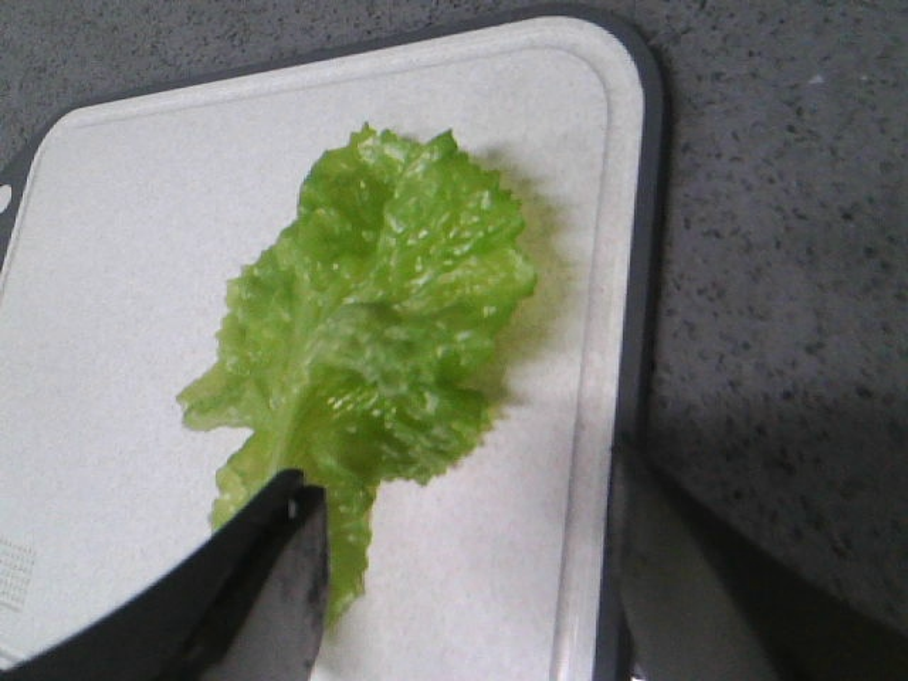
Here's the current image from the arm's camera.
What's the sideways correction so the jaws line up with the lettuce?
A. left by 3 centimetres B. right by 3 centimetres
A.
